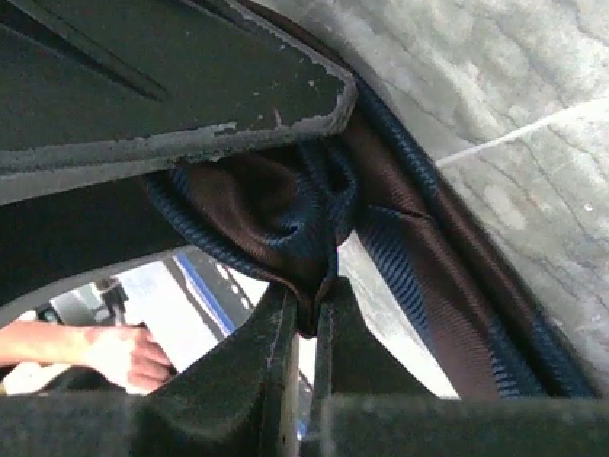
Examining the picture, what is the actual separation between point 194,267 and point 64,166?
284 millimetres

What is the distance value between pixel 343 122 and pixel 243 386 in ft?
0.190

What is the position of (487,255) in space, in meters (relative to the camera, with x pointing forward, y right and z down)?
(0.126, 0.037, 0.005)

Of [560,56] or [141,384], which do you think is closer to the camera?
[560,56]

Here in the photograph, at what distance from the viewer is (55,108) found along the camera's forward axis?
0.354ft

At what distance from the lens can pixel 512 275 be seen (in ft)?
0.412

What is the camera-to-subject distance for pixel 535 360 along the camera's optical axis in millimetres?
126

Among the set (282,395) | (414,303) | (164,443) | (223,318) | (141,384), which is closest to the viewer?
(164,443)

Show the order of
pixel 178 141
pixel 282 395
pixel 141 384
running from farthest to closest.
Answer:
pixel 141 384 → pixel 178 141 → pixel 282 395

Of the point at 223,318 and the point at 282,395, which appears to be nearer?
the point at 282,395

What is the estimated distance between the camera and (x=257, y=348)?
0.097 meters

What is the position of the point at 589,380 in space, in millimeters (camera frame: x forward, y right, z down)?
(123, 57, 30)

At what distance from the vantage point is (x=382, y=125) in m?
0.131

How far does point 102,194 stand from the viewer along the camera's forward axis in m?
0.183

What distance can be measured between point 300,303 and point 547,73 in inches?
2.50

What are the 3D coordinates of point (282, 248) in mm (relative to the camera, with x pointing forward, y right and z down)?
(133, -4, 4)

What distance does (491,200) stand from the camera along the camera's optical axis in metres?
0.119

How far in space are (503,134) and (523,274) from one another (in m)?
0.031

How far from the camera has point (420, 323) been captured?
0.150m

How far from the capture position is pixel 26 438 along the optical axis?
0.033 meters

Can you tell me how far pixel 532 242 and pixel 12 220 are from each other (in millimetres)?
139

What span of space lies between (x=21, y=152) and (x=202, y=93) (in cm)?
3.2
